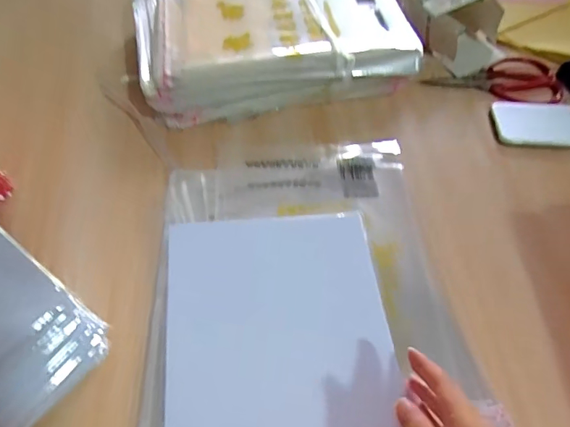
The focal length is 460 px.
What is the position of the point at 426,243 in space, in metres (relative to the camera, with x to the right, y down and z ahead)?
(0.151, 0.032, 0.503)

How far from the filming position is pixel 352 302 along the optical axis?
18.21 inches

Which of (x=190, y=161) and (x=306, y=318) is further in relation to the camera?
(x=190, y=161)

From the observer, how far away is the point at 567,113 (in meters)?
0.631

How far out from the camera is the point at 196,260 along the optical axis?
0.483 meters

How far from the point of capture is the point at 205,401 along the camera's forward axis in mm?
402

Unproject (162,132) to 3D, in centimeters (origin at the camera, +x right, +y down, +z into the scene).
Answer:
(-15.8, -10.5, 59.2)

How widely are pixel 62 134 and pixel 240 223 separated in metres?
0.267

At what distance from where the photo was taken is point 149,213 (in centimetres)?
51.9

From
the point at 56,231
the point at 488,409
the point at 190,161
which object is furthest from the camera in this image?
the point at 190,161

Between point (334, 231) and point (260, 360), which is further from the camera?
point (334, 231)

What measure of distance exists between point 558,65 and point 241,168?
0.496 metres

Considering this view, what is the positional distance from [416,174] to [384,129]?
8.8 centimetres

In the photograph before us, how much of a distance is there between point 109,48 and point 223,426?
583 millimetres

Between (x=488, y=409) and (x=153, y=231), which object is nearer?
(x=488, y=409)

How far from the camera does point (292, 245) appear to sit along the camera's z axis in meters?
0.500

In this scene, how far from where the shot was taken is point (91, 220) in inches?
20.27

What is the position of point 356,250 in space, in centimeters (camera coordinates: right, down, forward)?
(7.6, 3.9, 50.1)

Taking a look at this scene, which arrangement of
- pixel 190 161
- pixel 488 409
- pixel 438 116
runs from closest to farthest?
pixel 488 409 → pixel 190 161 → pixel 438 116

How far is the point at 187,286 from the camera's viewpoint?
46.4 centimetres

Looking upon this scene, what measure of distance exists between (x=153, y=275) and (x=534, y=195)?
17.54 inches

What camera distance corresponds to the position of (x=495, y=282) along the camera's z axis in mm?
478

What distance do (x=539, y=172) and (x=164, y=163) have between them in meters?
0.461
